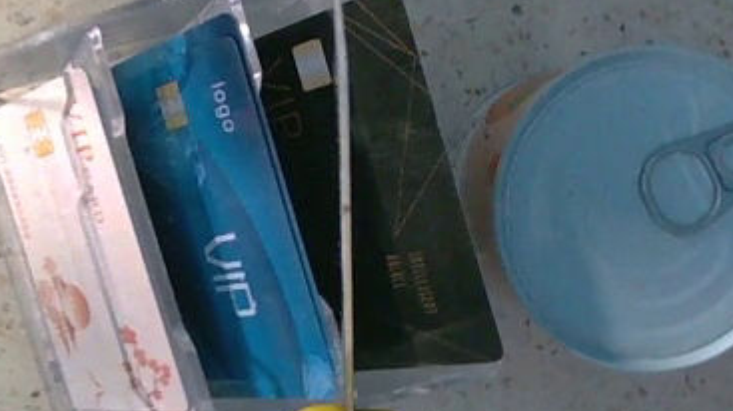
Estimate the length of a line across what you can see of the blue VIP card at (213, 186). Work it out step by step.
Real size ≈ 9.0 cm
Opposite edges: (170, 41), (276, 397)
Size in the image = √((276 − 170)² + (397 − 41)²) = 371 px
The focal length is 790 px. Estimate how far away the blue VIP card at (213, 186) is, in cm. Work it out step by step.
Depth = focal length × real size ÷ size in the image = 790 × 9.0 ÷ 371 = 19.2 cm
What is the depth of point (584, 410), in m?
0.242
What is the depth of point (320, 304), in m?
0.179
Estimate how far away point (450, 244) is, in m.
0.176
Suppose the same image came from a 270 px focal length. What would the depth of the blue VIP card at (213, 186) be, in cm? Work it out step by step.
Depth = focal length × real size ÷ size in the image = 270 × 9.0 ÷ 371 = 6.5 cm
